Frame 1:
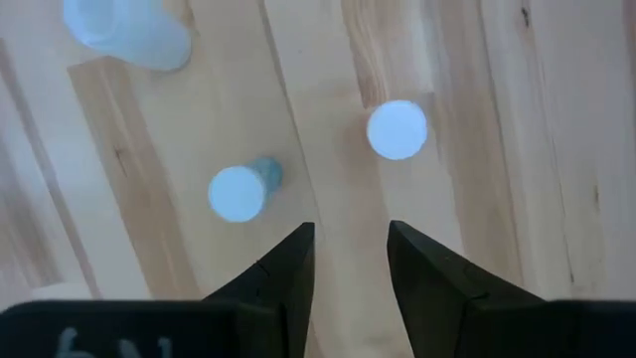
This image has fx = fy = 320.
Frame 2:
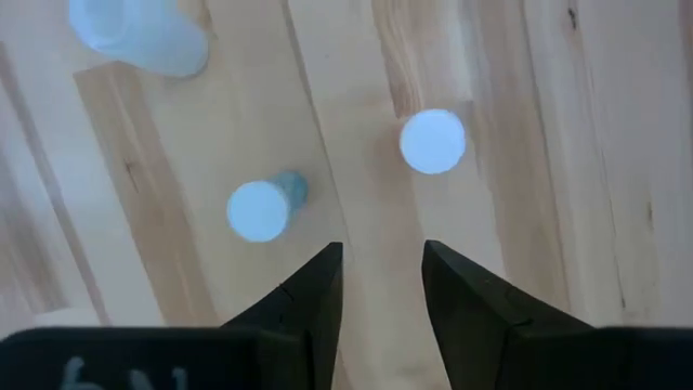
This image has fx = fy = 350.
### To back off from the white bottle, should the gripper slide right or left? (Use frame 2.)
right

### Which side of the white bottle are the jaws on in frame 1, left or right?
right

